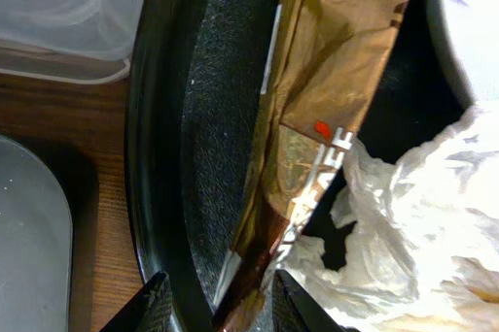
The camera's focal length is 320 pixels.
Is the brown wrapper leftwards compared to the claw?
a) No
b) Yes
a)
Along the approach direction, how far must the gripper still advance to reach the brown wrapper?
a) 2.9 centimetres
b) 12.8 centimetres
c) 6.1 centimetres
d) 26.8 centimetres
a)
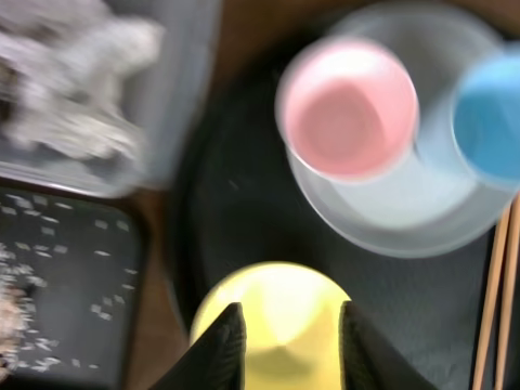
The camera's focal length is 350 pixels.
Is the black tray at (245, 221) leftwards compared to the claw?
a) No
b) Yes
b)
Along the approach direction, how far must the gripper still advance to reach the black tray at (245, 221)?
a) 17.7 centimetres
b) 10.6 centimetres
c) 6.3 centimetres
a)
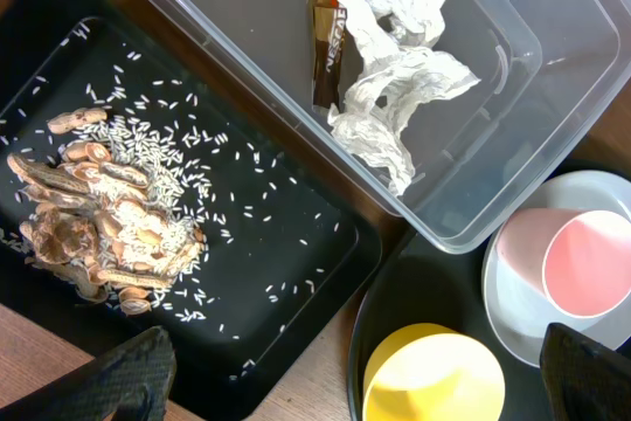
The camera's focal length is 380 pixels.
Is the brown wrapper leftwards compared to the claw?
a) No
b) Yes
b)
Along the approach direction, how far must the gripper still advance to reach the brown wrapper?
a) 20.5 centimetres
b) 12.7 centimetres
c) 33.2 centimetres
a)
